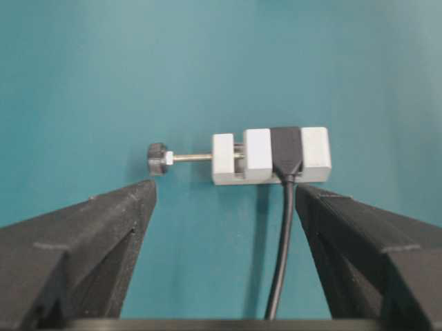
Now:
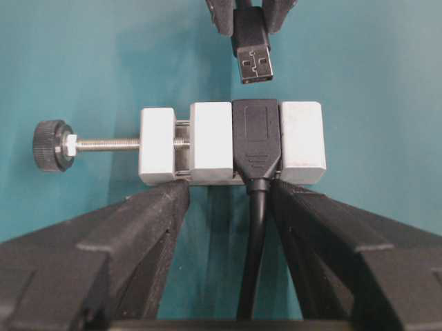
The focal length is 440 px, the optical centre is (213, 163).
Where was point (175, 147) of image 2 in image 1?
[234, 157]
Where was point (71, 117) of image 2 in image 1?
[164, 143]
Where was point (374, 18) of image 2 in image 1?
[367, 73]
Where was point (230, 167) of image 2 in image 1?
[270, 167]
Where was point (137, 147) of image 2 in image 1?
[210, 159]
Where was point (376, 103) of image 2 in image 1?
[368, 130]
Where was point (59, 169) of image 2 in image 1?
[162, 173]
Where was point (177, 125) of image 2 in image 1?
[235, 145]
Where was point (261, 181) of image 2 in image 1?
[290, 176]
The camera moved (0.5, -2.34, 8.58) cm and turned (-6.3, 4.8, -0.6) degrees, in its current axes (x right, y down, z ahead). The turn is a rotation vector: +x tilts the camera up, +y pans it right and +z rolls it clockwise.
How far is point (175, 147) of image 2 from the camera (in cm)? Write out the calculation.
In image 1: (234, 157)
Lens distortion: small
Corrected for the turn = (234, 157) rotated by (6.3, -4.8, 0.6) degrees = (197, 108)
Shift in y = 108 − 147 = -39 px
Pixels from centre = 108 − 163 = -55 px
Depth = (focal length × move down − pixels from centre × move ahead) / shift = (440 × (-2.34) − (-55) × 8.58) / (-39) = (-1029.6 − (-471.9)) / (-39) = -557.7 / (-39) = 14.3 cm
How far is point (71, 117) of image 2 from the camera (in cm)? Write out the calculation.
In image 1: (164, 143)
Lens distortion: small
Corrected for the turn = (164, 143) rotated by (6.3, -4.8, 0.6) degrees = (126, 93)
Shift in x = 126 − 71 = 55 px
Pixels from centre = 126 − 213 = -87 px
Depth = (focal length × move right − pixels from centre × move ahead) / shift = (440 × 0.5 − (-87) × 8.58) / 55 = (220 − (-746.46)) / 55 = 966.46 / 55 = 17.6 cm
